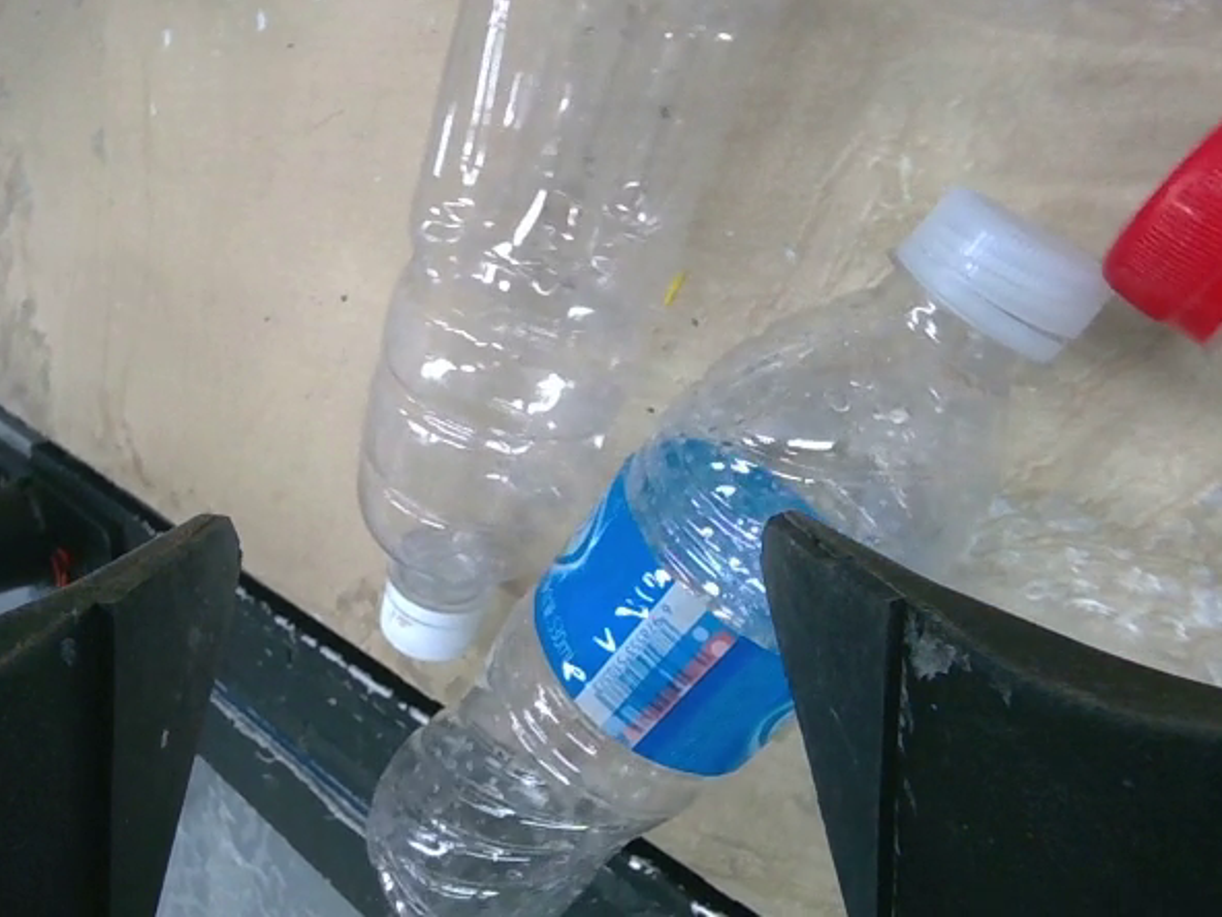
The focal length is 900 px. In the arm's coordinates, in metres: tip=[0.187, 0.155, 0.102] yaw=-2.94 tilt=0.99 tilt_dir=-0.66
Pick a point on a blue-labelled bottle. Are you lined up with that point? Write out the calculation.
Blue-labelled bottle: pixel (834, 426)
Going straight down, the gripper lands at: (636, 484)
Gap right in the picture ≈ 0.032 m
Gap up in the picture ≈ 0.014 m
Picture right, in the arm's axes = (cos(yaw), sin(yaw)) = (cos(-2.94), sin(-2.94)) = (-0.980, -0.200)
Picture up, in the arm's axes = (-sin(yaw), cos(yaw)) = (0.200, -0.980)
Move = gap right * picture right + gap up * picture up = 0.032 * (-0.980, -0.200) + 0.014 * (0.200, -0.980) = (-0.029, -0.020) m
Target = tip + move = (0.187, 0.155) + (-0.029, -0.020) = (0.158, 0.135) m
Length of the move = sqrt((-0.029)^2 + (-0.020)^2) = 0.035 m
Lined up (within 0.02 m)? 0.035 >= 0.02, so no
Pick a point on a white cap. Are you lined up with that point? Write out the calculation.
White cap: pixel (1010, 277)
Going straight down, the gripper lands at: (636, 484)
Gap right in the picture ≈ 0.060 m
Gap up in the picture ≈ 0.042 m
Picture right, in the arm's axes = (cos(yaw), sin(yaw)) = (cos(-2.94), sin(-2.94)) = (-0.980, -0.200)
Picture up, in the arm's axes = (-sin(yaw), cos(yaw)) = (0.200, -0.980)
Move = gap right * picture right + gap up * picture up = 0.060 * (-0.980, -0.200) + 0.042 * (0.200, -0.980) = (-0.050, -0.053) m
Target = tip + move = (0.187, 0.155) + (-0.050, -0.053) = (0.137, 0.102) m
Length of the move = sqrt((-0.050)^2 + (-0.053)^2) = 0.073 m
Lined up (within 0.02 m)? 0.073 >= 0.02, so no
